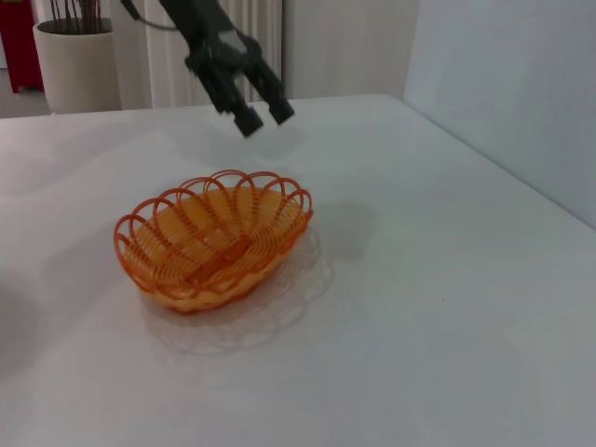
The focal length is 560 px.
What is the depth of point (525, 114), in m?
0.610
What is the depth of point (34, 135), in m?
0.670
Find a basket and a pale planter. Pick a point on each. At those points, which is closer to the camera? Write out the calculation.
Basket: pixel (197, 246), depth ≈ 46.9 cm
Pale planter: pixel (77, 64), depth ≈ 185.6 cm
Comparison: 46.9 < 185.6
Closer: basket
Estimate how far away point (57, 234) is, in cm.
48.5
